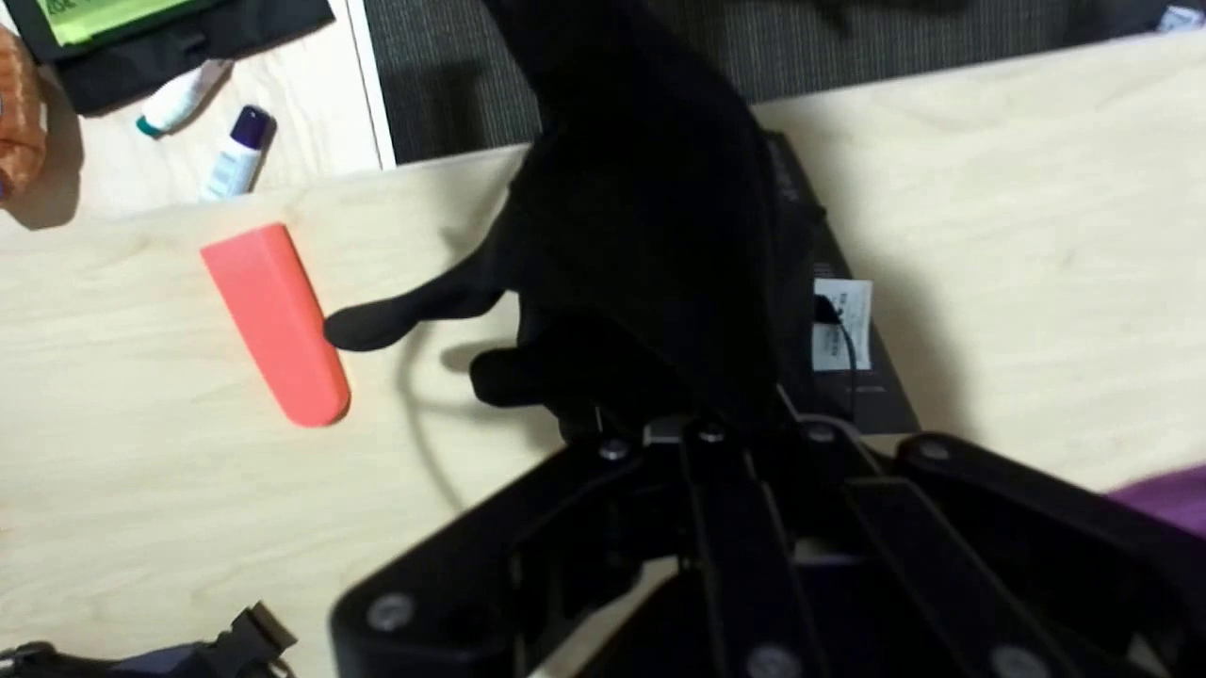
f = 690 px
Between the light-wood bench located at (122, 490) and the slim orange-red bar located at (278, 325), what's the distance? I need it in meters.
I'd say 0.159 meters.
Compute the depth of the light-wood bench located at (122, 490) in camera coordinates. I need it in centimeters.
I'd estimate 40.6 centimeters.
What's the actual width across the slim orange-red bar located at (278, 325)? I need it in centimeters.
It's about 4.2 centimeters across.
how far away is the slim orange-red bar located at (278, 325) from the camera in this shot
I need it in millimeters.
It's 354 millimeters away.
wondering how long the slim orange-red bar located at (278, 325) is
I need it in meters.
0.107 meters.
